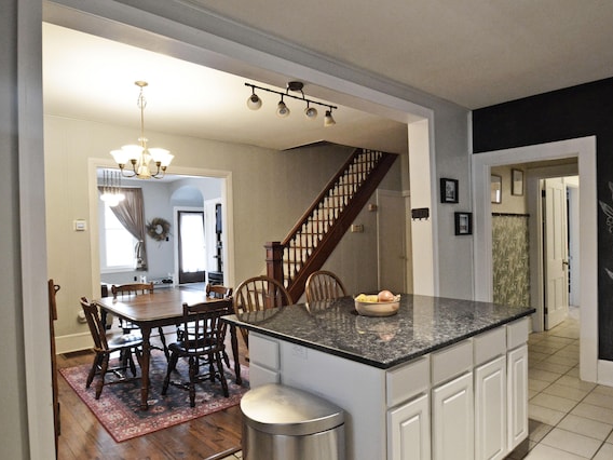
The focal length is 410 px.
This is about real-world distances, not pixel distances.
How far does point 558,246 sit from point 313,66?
4650 mm

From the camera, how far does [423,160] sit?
13.1 ft

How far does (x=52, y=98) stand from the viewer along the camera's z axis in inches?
162

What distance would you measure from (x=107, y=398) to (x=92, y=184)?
262 cm

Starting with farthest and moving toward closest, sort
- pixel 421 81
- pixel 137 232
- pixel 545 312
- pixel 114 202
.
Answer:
pixel 137 232 > pixel 114 202 > pixel 545 312 > pixel 421 81

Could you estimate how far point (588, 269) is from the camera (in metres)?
3.68

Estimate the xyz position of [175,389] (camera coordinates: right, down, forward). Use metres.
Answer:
(-1.17, 1.42, 3.73)

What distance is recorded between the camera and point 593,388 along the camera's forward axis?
354 centimetres

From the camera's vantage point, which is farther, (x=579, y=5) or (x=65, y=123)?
(x=65, y=123)

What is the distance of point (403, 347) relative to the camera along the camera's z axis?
1.76 meters

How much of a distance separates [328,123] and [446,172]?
1.42 meters

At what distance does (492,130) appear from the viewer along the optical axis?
4.32 meters

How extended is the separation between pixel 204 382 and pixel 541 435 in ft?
9.08

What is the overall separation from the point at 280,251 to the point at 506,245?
2.82 m

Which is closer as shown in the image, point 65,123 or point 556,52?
point 556,52

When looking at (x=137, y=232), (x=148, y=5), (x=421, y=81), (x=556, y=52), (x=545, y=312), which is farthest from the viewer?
(x=137, y=232)

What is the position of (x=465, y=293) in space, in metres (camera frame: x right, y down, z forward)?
(1.70, 0.67, 4.35)

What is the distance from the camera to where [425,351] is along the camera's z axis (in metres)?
1.73

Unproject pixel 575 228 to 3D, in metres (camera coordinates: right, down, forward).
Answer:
(4.78, -0.03, 7.18)

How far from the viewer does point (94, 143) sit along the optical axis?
5.03m

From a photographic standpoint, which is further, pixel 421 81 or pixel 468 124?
pixel 468 124

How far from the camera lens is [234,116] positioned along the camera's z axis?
4.69m

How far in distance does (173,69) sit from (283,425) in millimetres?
2865
